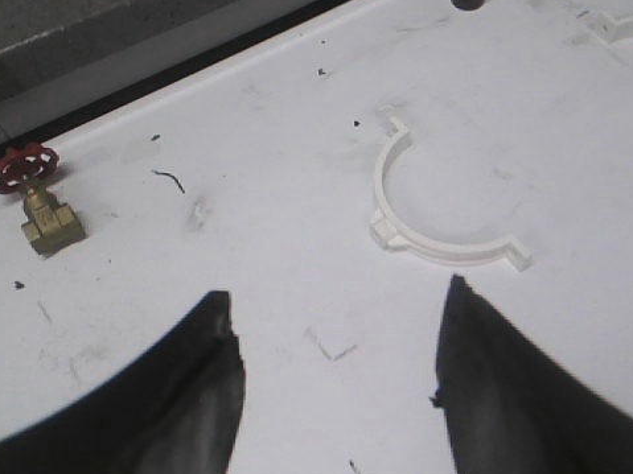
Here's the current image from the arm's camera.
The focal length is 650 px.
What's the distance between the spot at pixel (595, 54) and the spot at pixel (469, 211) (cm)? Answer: 19.4 cm
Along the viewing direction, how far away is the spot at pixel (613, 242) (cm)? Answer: 44.1 cm
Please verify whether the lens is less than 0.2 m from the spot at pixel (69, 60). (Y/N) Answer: N
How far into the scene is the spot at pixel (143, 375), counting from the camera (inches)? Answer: 3.6 in
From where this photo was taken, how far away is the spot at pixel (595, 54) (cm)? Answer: 52.7 cm
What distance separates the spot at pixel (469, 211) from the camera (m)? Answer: 0.461 m
